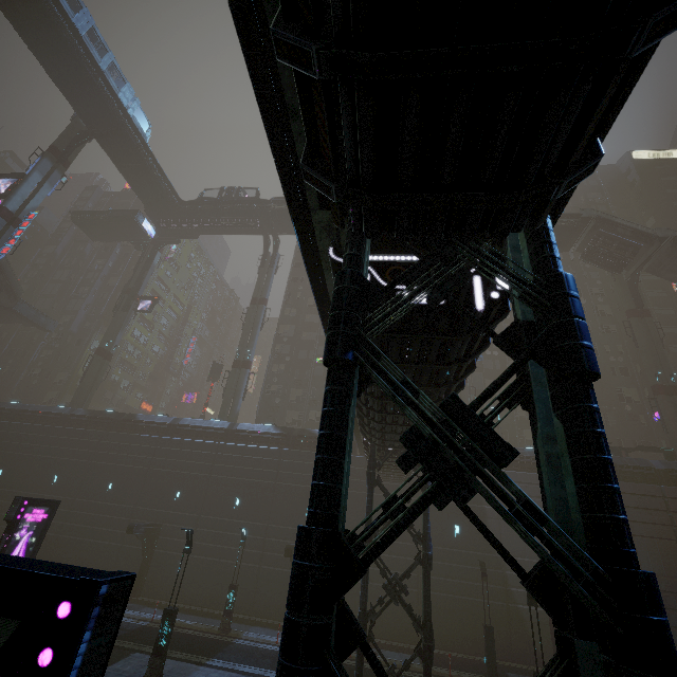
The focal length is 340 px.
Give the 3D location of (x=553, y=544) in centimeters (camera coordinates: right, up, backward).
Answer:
(183, -175, -288)

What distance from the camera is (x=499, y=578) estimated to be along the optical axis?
24.2 m

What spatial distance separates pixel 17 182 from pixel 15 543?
33.5 meters

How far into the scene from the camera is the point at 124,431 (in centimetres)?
3341

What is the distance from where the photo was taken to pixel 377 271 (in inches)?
274

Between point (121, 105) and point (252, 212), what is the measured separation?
16.5m

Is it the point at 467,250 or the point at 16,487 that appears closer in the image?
the point at 467,250

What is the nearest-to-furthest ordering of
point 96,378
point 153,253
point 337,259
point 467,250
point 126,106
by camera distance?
1. point 467,250
2. point 337,259
3. point 126,106
4. point 96,378
5. point 153,253

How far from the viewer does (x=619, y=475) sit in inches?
1065

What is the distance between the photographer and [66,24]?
96.1 feet

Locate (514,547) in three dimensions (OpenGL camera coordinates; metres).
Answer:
(13.06, -15.50, -25.11)

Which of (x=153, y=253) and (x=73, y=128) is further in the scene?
(x=153, y=253)

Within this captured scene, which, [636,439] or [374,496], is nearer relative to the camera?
[374,496]

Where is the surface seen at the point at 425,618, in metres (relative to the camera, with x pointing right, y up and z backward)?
(3.46, -11.08, -13.41)

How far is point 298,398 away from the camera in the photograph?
1757 inches

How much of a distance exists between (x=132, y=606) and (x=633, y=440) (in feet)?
163

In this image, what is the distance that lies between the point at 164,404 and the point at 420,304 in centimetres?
7685

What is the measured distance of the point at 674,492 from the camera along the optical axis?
2550 cm

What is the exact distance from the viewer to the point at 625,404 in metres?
39.5

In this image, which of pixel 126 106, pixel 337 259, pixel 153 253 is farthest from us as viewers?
pixel 153 253

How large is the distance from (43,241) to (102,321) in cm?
3283

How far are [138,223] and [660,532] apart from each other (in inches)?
2535

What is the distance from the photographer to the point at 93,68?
32.1 m
